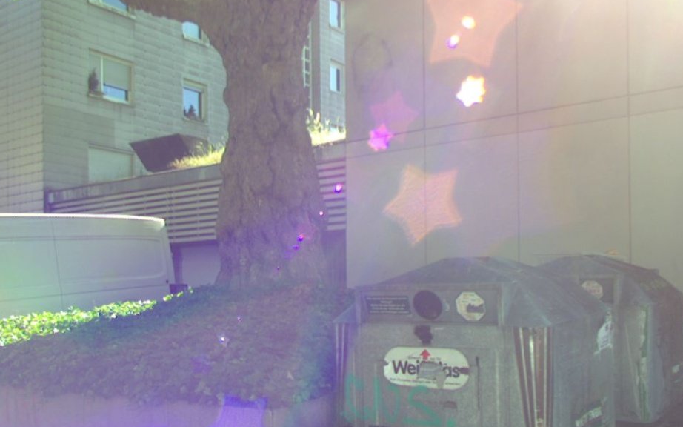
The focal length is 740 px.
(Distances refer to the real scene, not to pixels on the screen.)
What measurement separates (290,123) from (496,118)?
4.57 m

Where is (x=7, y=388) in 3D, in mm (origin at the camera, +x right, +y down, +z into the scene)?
(-2971, 1508, 6177)

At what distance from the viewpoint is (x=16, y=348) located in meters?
6.58

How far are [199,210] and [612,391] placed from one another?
12689mm

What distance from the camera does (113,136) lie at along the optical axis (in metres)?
22.1

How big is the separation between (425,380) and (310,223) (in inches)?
208

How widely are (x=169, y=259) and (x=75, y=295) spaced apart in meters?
2.31

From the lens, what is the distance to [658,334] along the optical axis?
637cm

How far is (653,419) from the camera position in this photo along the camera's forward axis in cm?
632

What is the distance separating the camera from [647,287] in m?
6.53

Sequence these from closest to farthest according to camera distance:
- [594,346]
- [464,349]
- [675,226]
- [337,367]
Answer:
[464,349] < [594,346] < [337,367] < [675,226]

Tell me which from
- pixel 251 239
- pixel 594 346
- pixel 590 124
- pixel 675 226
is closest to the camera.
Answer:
pixel 594 346

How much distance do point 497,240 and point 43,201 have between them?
12975mm

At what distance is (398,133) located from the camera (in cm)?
1389

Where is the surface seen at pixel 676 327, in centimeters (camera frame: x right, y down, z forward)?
(293, 100, 690)

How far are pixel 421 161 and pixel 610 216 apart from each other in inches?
131

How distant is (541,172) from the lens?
1241cm

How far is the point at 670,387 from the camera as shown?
653cm

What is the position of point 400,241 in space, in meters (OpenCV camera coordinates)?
(1.03, 0.51, 13.68)

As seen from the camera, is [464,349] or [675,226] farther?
[675,226]

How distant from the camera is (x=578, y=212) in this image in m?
12.0

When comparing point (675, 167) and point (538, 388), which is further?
point (675, 167)

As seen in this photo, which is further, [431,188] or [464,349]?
[431,188]
